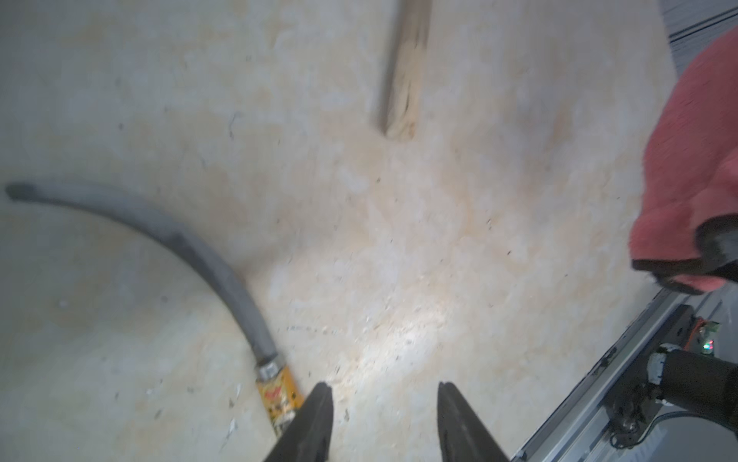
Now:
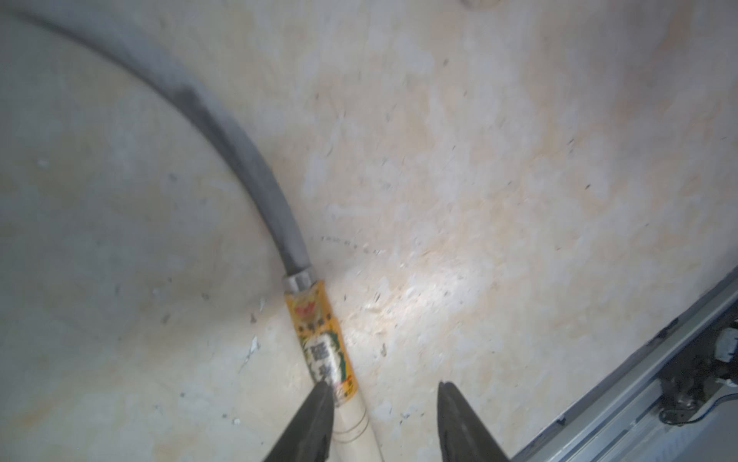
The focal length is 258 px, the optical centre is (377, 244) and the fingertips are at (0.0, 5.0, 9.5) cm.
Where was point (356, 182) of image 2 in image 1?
[313, 279]
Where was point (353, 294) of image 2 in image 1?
[316, 370]
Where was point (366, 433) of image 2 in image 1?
out of view
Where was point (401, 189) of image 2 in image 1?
[350, 279]
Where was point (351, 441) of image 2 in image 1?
out of view
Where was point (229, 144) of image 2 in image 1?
[209, 269]
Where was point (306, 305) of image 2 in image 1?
[273, 390]
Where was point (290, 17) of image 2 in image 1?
[255, 168]
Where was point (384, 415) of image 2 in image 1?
out of view
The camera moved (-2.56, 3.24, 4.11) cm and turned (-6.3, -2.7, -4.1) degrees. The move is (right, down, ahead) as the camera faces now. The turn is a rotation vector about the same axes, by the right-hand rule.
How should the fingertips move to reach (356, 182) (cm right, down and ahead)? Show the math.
Match in image 1: (313, 279)
Lens distortion: small, but non-square pixels can throw off triangulation
Depth by eye ≈ 14.2 cm
Right of the camera ≈ -1.2 cm
Down from the camera ≈ -3.2 cm
From the fingertips = (right, down, depth) - fingertips = (-1.2, -3.2, 14.2) - (0.0, 5.0, 9.5) = (-1.2, -8.2, 4.7) cm
Would closing now pinch that exact spot? no
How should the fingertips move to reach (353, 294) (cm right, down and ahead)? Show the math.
Match in image 1: (316, 370)
Lens distortion: small, but non-square pixels can throw off triangulation
Depth by eye ≈ 15.0 cm
Right of the camera ≈ -1.4 cm
Down from the camera ≈ 2.7 cm
From the fingertips = (right, down, depth) - fingertips = (-1.4, 2.7, 15.0) - (0.0, 5.0, 9.5) = (-1.4, -2.3, 5.5) cm
Would closing now pinch that exact spot? no
